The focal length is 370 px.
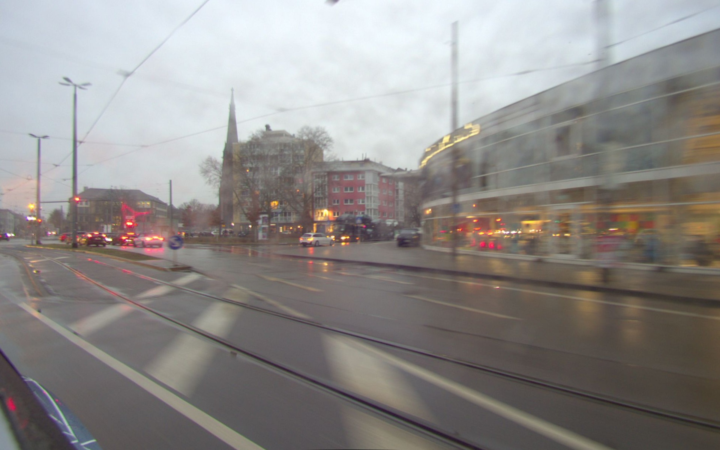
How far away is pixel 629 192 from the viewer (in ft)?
45.9

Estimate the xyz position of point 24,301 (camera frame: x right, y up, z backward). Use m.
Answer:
(-7.20, -1.65, -8.16)

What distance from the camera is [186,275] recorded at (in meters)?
12.9

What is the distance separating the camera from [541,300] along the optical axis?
15.7 meters

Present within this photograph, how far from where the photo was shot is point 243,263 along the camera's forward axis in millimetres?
19234

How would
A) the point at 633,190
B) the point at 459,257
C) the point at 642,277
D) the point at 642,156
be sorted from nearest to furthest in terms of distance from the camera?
the point at 642,277
the point at 642,156
the point at 633,190
the point at 459,257

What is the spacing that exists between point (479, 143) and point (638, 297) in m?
13.7

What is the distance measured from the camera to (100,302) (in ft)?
26.3

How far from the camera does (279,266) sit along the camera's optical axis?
55.5 feet

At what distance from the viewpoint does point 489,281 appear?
11361 millimetres

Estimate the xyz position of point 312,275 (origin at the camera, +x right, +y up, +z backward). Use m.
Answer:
(-1.51, -1.78, -13.38)

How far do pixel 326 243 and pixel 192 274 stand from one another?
2819cm

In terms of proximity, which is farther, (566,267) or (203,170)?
(203,170)

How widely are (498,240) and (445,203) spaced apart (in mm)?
4320

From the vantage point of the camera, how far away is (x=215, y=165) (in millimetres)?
73459

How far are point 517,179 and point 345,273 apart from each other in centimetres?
949

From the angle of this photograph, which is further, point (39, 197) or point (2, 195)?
point (39, 197)

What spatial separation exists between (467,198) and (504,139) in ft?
13.0

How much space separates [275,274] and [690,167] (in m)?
13.7

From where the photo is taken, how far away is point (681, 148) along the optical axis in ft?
41.1

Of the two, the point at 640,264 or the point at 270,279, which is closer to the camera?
the point at 270,279

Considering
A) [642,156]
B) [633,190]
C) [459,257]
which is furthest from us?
[459,257]

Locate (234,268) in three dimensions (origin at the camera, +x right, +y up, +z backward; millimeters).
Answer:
(-5025, -1831, -15715)
